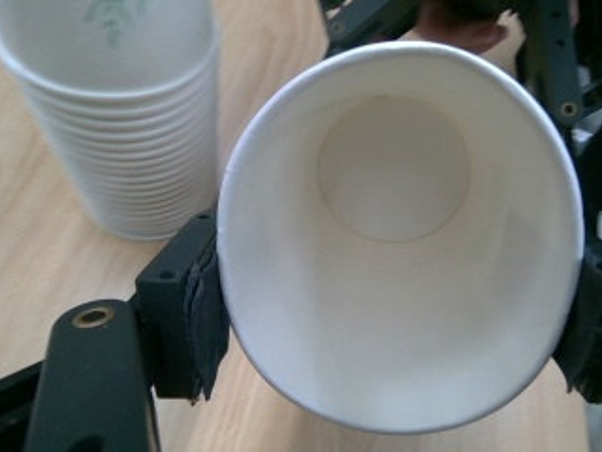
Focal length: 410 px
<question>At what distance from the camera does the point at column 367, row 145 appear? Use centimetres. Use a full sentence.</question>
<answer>Relative to the camera, the point at column 367, row 145 sits at a depth of 13.9 cm.</answer>
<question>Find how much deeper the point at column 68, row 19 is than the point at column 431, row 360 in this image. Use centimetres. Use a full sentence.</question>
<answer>The camera's distance to the point at column 68, row 19 is greater than its distance to the point at column 431, row 360 by 2.3 cm.</answer>
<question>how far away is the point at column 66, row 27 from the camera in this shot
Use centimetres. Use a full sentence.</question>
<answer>Looking through the camera, the point at column 66, row 27 is about 11.7 cm away.</answer>
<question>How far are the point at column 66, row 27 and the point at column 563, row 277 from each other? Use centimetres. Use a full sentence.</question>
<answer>A string stretched from the point at column 66, row 27 to the point at column 563, row 277 would measure 13.9 cm.</answer>
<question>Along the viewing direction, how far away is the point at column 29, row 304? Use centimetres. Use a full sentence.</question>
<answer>The camera sees the point at column 29, row 304 at a depth of 19.8 cm.</answer>
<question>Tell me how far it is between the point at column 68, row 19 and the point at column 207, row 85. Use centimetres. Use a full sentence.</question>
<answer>The point at column 68, row 19 and the point at column 207, row 85 are 5.4 cm apart.</answer>
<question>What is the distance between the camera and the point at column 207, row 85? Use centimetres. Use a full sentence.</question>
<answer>The point at column 207, row 85 sits 16.2 cm from the camera.</answer>
